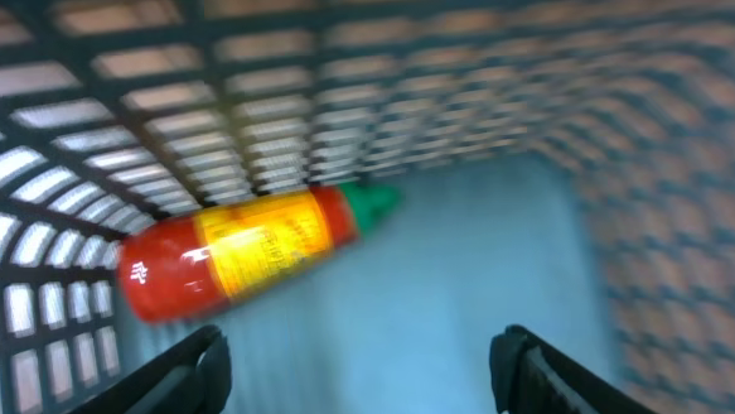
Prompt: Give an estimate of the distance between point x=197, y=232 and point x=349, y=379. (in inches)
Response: 6.0

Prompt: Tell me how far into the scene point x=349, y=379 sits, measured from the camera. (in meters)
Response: 0.296

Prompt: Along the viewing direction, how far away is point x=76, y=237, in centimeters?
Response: 22.4

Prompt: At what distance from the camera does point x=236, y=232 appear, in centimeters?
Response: 23.9

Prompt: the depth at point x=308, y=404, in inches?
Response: 11.4

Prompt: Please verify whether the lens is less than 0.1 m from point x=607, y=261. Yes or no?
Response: no

